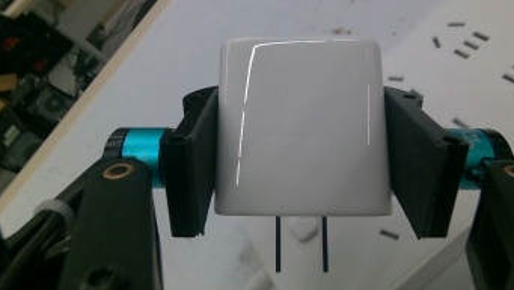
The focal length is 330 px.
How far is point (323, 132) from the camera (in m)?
0.078
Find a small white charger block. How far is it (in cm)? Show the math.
Position in the image: (302, 154)
Edge pixels: (302, 40), (302, 215)
Size in pixels = 215 - 40 = 175 px
True size ≈ 4.4 cm
Depth = focal length × true size / size in pixels = 330 × 4.4 / 175 = 8.3 cm
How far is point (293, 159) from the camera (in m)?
0.077
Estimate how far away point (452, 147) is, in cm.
6.0
